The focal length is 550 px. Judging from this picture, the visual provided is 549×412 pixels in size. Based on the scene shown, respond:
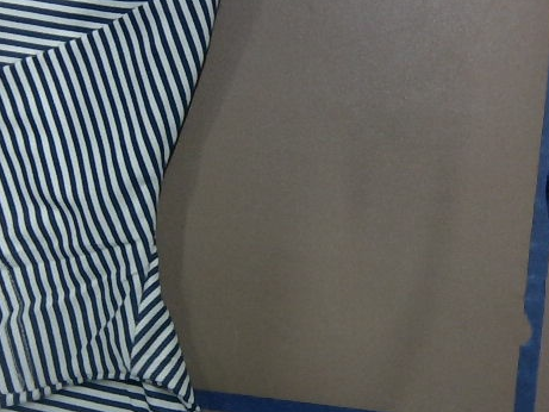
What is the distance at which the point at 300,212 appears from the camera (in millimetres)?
281

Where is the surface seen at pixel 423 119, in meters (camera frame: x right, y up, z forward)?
(0.076, 0.044, 0.279)

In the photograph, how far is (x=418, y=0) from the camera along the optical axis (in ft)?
0.925

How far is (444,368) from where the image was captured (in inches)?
10.79

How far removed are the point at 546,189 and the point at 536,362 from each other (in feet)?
0.283

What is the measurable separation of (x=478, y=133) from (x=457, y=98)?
0.069 ft

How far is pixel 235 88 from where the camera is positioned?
0.285 metres

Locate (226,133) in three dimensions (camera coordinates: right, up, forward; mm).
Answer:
(-25, 37, 285)

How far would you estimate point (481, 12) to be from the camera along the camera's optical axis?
0.919 ft

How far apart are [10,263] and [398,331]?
0.646ft

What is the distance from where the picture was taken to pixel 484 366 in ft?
0.897

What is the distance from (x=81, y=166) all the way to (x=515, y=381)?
24.2 cm

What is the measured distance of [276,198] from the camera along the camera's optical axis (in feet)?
0.924

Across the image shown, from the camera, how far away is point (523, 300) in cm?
27.3

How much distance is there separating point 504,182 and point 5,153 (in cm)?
25.5

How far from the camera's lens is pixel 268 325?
279 mm

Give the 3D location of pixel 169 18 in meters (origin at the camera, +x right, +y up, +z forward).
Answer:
(-0.053, 0.095, 0.278)

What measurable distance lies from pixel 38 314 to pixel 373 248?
169mm
